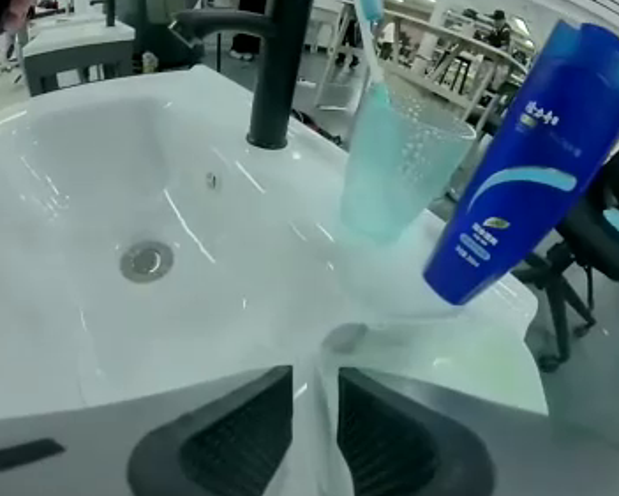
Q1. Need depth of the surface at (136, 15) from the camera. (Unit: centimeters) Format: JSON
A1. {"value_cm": 130}

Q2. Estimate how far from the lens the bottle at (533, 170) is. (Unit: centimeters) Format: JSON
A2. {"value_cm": 10}

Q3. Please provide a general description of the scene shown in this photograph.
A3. The photograph shows a glossy white sink with a black faucet, and a blue bottle and a translucent teal cup stand along its edge. The dark fingers of a gripper are visible at the bottom of the frame. The background appears to be a large indoor workspace containing a wooden frame, a wheeled chair and people in the distance.

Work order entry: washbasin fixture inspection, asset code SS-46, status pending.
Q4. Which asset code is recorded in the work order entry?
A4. The recorded asset code is SS-46.

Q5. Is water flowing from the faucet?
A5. No, it is not.

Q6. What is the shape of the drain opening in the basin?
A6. It is round.

